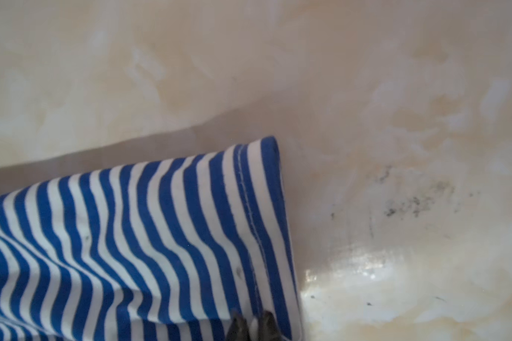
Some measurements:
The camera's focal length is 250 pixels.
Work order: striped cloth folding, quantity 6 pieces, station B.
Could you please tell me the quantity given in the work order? The work order gives a quantity of 6 pieces.
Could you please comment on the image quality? The image is somewhat soft and blurry, with a bright reflection on the shiny surface.
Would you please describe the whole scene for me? A piece of blue and white striped fabric lies on a glossy, cream-coloured surface with a marbled pattern. Two dark gripper tips are visible at the bottom edge, by the fabric. There are some dark smudges on the surface to the right.
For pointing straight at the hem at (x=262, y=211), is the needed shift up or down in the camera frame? Up, in the image.
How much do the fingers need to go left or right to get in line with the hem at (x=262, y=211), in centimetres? My estimate is 0.5 centimetres to the right.
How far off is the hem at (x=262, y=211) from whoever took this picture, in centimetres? Roughly 9.2 centimetres.
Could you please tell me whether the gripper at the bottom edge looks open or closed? Nearly closed, with a small gap.
